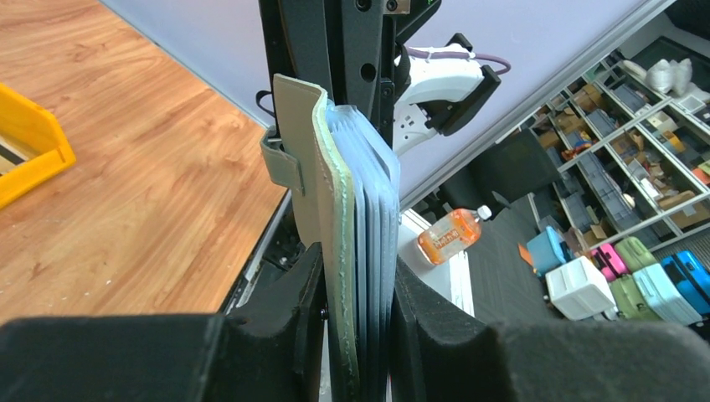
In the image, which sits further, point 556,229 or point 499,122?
point 556,229

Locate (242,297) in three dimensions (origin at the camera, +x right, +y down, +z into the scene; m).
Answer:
(-0.185, 0.145, 0.562)

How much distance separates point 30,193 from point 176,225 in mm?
174

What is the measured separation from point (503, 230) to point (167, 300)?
3.839 meters

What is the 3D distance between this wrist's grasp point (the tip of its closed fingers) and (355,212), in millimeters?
69

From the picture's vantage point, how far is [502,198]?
2.359 meters

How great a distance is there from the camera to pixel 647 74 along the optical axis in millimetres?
4488

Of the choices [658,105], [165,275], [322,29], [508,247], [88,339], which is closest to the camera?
[88,339]

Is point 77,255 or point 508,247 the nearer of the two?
point 77,255

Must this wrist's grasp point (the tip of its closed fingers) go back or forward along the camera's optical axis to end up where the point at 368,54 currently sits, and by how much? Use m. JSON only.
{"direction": "forward", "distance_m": 0.025}

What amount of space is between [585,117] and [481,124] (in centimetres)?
521.5

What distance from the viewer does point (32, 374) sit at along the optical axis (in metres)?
0.031

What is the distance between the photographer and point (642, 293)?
3223mm

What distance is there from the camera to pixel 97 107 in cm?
58.3

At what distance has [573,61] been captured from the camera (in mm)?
724

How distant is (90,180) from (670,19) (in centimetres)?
673.7

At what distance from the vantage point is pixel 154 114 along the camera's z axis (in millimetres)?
649

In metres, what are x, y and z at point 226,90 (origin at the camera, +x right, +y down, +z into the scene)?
(-0.333, -0.283, 0.888)

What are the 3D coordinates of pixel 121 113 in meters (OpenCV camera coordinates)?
(-0.406, -0.155, 0.606)

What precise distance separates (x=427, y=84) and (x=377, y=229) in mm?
364

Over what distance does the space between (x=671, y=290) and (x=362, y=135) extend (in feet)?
13.271

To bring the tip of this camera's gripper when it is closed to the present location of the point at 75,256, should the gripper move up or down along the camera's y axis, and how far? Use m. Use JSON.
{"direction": "down", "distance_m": 0.046}

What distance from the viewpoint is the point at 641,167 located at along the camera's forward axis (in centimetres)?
414.9

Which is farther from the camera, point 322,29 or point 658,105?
point 658,105

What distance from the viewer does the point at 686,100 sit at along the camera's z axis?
414.1 centimetres

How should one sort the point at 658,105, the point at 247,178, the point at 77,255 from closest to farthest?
the point at 77,255 → the point at 247,178 → the point at 658,105

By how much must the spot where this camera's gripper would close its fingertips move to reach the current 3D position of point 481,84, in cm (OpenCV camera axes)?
(16.2, -18.0, 33.2)
